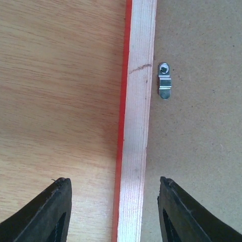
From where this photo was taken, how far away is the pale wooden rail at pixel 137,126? 12.2 cm, roughly.
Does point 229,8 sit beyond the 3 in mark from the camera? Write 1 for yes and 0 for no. 1
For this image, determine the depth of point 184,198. About 7.3 cm.
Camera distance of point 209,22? Approximately 13.8 cm.
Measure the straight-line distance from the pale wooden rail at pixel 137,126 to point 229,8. I'd say 10.7 cm.
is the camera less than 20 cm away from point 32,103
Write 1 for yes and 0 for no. 1
